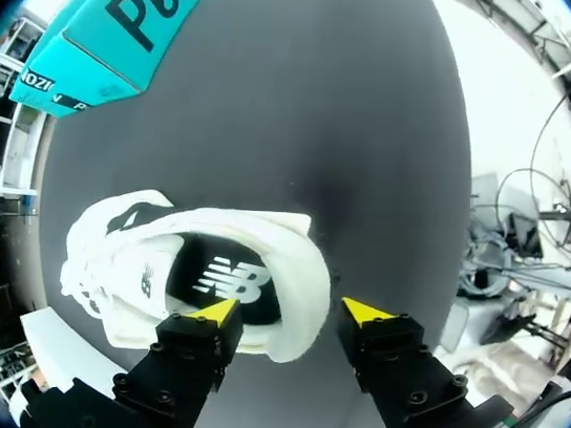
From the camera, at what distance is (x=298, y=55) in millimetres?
198

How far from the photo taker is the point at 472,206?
2.208 ft

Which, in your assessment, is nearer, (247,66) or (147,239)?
(147,239)

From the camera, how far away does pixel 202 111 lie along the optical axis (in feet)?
0.669

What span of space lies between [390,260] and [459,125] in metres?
0.180

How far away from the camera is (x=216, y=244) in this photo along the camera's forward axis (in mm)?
154

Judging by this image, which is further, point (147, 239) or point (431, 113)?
point (431, 113)

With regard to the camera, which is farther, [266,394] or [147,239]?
[266,394]

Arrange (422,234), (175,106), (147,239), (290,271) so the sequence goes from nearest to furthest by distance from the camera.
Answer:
(290,271)
(147,239)
(422,234)
(175,106)

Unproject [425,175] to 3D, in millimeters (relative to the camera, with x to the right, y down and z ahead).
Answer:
(138, -38, 186)

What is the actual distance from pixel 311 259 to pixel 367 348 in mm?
49

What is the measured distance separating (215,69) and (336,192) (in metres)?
0.192

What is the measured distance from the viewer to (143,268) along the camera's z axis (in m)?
0.118

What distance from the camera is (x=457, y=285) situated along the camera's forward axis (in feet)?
0.591

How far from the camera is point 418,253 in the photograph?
0.608 feet

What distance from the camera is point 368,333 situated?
7.1 centimetres

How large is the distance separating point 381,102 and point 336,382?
0.303m

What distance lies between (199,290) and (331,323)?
0.124 metres

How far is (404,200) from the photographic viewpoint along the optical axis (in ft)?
0.615

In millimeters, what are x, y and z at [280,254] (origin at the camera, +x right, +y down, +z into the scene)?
(-2, 19, 102)

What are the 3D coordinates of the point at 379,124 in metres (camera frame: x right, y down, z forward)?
(0.091, -0.088, 0.191)

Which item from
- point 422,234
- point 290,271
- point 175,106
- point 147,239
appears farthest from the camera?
point 175,106

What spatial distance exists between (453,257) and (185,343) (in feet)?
0.801
